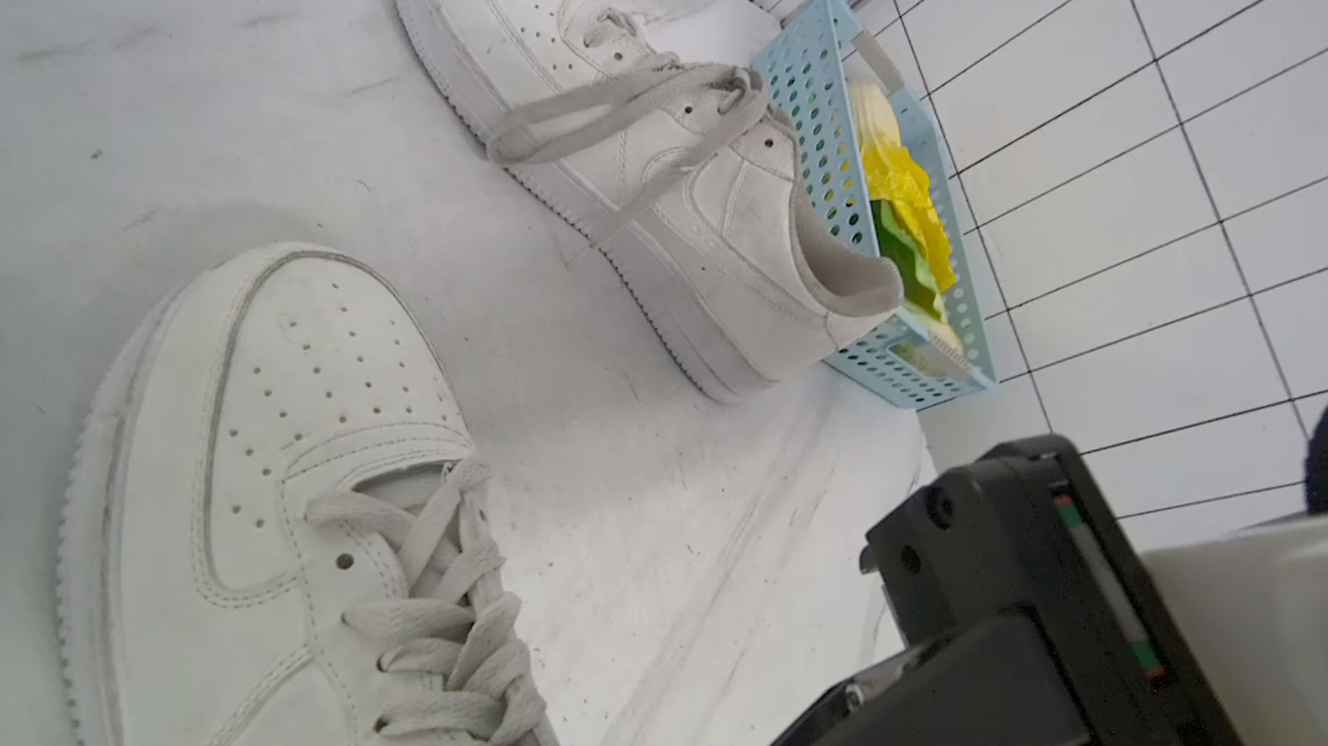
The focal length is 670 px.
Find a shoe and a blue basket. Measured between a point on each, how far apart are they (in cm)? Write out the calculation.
Shoe: pixel (646, 143), depth ≈ 30.8 cm
Blue basket: pixel (898, 363), depth ≈ 50.1 cm
Offset in the image plane ≈ 20.3 cm
Depth offset = 50.1 − 30.8 = 19.3 cm
Total distance = √(offset in the image plane² + depth offset²) = √(20.3² + 19.3²) = 28.0 cm
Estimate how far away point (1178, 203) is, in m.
0.532
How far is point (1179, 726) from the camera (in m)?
0.092
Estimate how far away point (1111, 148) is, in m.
0.555
